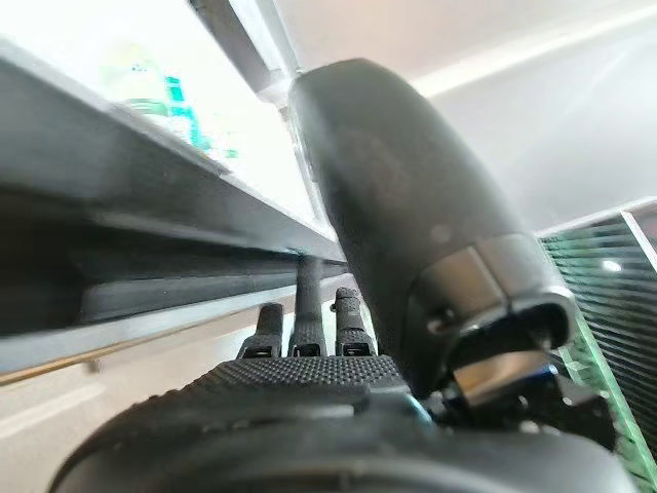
In this image, the depth of the spot at 497,158 is roughly 67cm.
Going straight from the spot at 467,122 to the spot at 497,158 covers 10cm.
The camera is separated from the spot at 467,122 by 67cm.
